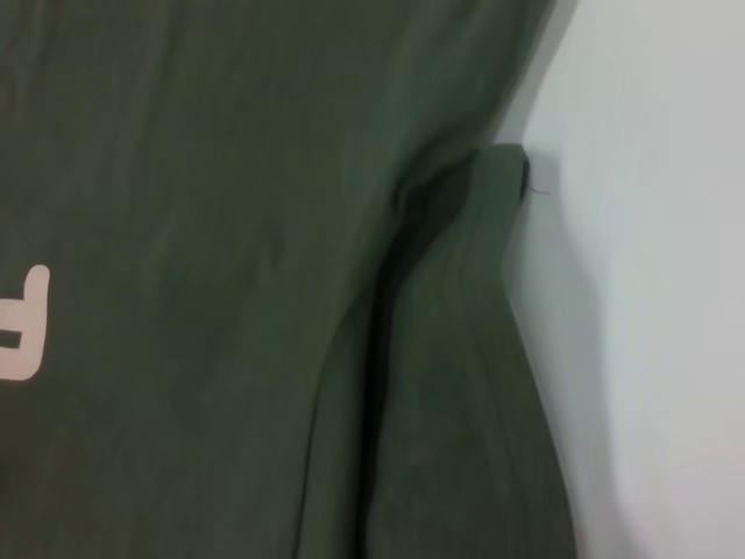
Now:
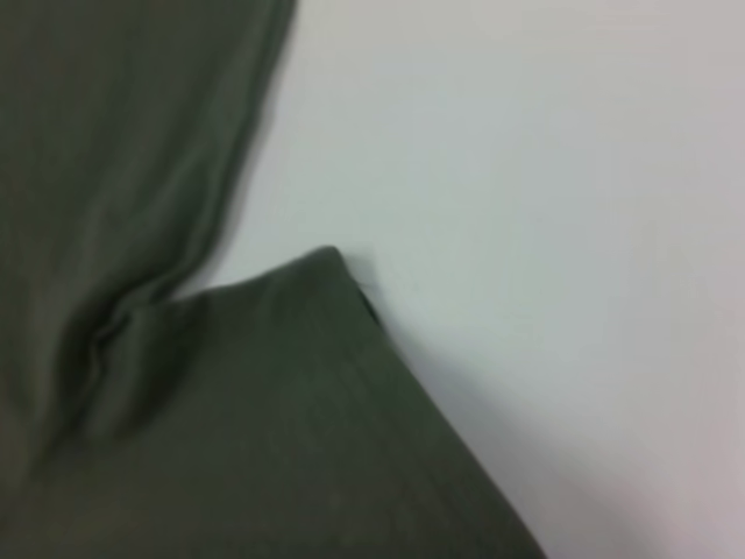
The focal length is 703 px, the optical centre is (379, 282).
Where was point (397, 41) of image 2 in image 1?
out of view
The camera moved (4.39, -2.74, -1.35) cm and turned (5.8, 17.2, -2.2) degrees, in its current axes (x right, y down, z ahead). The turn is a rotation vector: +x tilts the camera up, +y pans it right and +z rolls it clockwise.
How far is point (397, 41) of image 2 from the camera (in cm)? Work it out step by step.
In image 1: out of view, so can't triangulate
Estimated depth ≈ 32.3 cm
